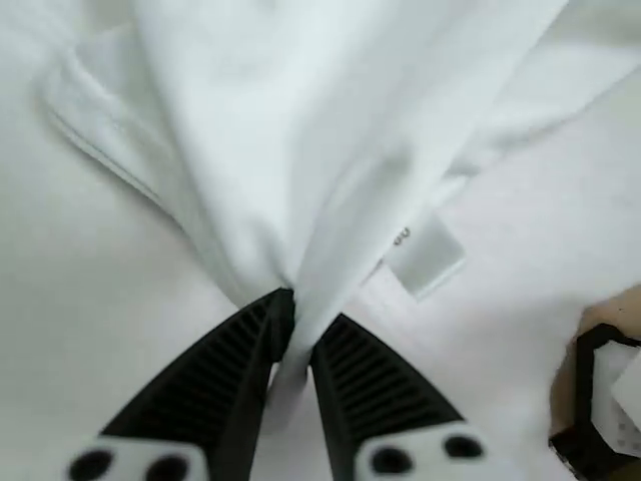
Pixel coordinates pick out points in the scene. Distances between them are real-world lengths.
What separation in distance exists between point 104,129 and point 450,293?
0.154 meters

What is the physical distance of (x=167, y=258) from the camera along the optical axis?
189mm

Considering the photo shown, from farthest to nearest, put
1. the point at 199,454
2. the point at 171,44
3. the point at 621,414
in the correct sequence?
the point at 621,414, the point at 171,44, the point at 199,454

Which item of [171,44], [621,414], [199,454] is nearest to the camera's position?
[199,454]

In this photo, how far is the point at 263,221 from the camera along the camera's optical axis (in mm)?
159

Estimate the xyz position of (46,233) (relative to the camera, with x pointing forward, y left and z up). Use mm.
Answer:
(184, 106, 0)

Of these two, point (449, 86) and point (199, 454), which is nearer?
point (199, 454)

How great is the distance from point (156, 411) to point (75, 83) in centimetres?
12.4

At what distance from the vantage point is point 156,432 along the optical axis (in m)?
0.080

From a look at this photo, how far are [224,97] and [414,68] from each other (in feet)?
0.209

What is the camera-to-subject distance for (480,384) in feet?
0.738

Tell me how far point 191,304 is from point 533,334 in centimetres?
15.8

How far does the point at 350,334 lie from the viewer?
11.7 centimetres

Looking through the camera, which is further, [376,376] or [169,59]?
[169,59]

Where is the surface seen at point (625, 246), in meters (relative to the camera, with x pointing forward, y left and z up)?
(0.196, -0.135, -0.005)

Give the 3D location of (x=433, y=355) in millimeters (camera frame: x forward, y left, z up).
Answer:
(216, -58, -57)

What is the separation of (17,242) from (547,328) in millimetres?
234

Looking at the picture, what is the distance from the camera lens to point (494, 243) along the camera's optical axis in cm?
19.2

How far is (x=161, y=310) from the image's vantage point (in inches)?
7.88

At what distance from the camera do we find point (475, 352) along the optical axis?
216 mm

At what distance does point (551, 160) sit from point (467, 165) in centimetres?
4.0

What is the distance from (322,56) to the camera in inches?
6.05
